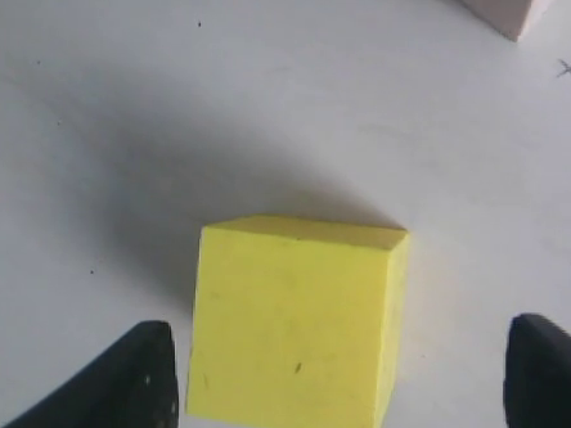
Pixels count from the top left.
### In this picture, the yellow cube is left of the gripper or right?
Left.

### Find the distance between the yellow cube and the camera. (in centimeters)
Roughly 19.0 cm.

